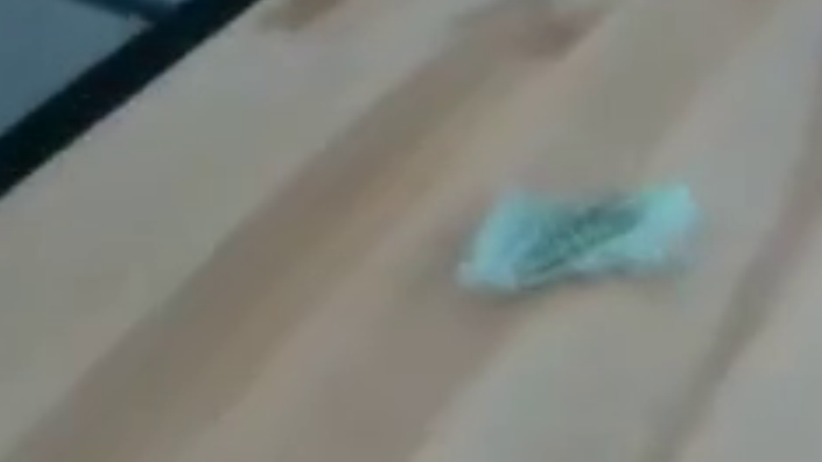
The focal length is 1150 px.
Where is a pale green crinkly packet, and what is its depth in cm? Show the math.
Location: (550, 236)
Edges: (472, 245), (695, 234)
Size in pixels = sqrt((695 - 472)^2 + (245 - 234)^2) = 223 px
Real size ≈ 5.4 cm
Distance = focal length * real size / size in pixels = 1150 * 5.4 / 223 = 27.8 cm
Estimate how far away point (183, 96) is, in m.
0.322
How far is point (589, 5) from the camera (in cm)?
34.5
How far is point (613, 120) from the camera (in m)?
0.307
